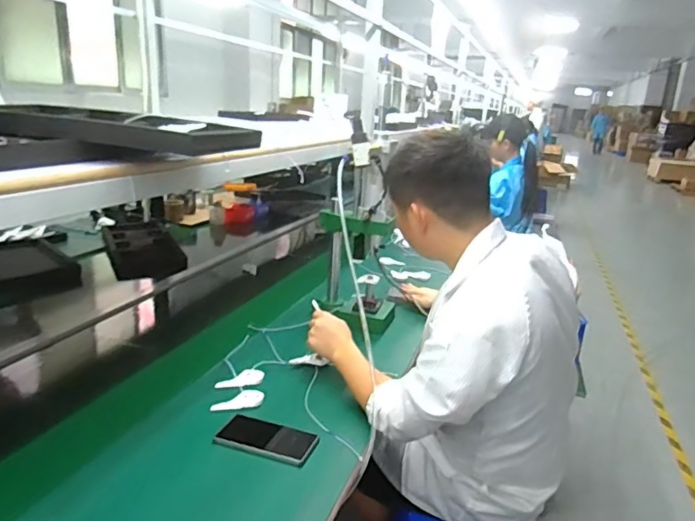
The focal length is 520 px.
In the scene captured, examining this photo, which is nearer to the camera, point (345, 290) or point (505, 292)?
point (505, 292)

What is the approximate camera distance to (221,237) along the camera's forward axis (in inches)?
94.04

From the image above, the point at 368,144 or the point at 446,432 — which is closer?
the point at 446,432

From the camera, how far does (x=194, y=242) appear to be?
2.425 metres

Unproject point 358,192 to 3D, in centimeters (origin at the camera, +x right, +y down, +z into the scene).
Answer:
(2.9, -16.8, 128.2)

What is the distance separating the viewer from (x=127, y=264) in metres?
1.798

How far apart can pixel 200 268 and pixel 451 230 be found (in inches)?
46.93

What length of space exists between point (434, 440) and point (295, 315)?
49.7 cm

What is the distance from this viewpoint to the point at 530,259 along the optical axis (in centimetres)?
92.1

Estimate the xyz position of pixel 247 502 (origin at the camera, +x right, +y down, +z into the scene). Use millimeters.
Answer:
(-146, 354, 769)

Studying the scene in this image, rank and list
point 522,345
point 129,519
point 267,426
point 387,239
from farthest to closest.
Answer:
point 387,239 → point 267,426 → point 522,345 → point 129,519

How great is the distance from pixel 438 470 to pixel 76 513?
649 millimetres

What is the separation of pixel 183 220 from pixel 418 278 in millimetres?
1151

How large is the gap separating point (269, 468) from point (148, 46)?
5.374 feet

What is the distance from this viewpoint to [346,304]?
4.590 ft

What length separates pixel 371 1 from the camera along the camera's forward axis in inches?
65.88

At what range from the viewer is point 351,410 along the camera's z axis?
3.291ft

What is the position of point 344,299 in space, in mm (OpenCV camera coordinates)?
(-7, 106, 1404)

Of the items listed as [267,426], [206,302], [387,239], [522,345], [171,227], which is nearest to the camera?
[522,345]

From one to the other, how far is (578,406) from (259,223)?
5.662 ft

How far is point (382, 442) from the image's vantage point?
1.155 meters

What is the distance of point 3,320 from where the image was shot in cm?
208.8

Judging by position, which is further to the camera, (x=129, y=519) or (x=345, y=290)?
(x=345, y=290)
